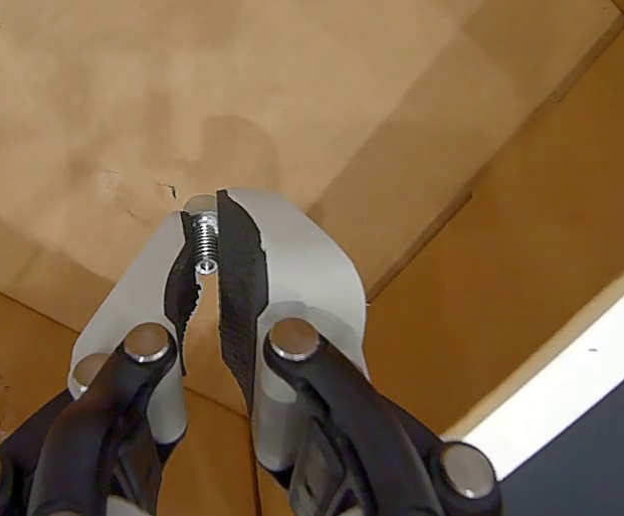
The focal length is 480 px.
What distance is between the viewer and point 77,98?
138 mm

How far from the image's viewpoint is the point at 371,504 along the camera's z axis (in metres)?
0.07

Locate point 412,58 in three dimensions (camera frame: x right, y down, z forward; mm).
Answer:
(31, -63, 151)

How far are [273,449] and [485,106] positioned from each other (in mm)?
128

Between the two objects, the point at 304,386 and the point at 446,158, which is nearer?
the point at 304,386

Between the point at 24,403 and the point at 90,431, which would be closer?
the point at 90,431

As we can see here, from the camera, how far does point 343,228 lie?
0.18 metres

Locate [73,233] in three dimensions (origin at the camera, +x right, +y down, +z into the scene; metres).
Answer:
(-0.084, -0.008, 0.158)

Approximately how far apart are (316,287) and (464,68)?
0.10m

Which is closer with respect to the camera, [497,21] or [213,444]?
[497,21]

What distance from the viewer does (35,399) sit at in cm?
14.2

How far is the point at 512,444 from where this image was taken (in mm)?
253

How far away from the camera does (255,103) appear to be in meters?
0.15

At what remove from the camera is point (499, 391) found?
5.22 inches

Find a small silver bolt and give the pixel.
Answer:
(203, 238)

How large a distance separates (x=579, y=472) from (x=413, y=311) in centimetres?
80.6

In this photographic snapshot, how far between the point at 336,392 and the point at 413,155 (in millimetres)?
107

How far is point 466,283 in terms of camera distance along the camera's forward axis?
15.7 cm
